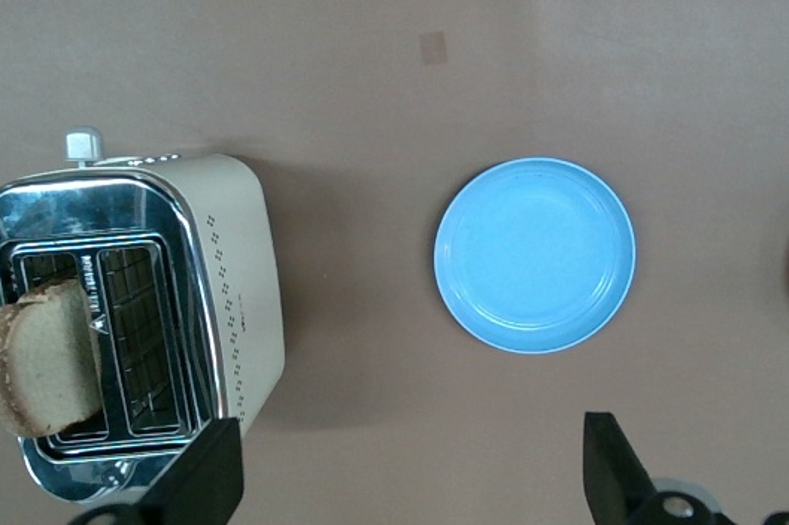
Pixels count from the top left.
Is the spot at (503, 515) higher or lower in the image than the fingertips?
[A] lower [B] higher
A
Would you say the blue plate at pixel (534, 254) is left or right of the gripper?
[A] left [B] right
B
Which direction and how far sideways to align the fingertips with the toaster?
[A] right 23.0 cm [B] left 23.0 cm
B
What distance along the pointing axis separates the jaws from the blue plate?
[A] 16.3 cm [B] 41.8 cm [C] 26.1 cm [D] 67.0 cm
B
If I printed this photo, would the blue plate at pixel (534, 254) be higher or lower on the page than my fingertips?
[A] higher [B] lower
A
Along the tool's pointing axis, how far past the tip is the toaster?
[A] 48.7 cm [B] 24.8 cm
B
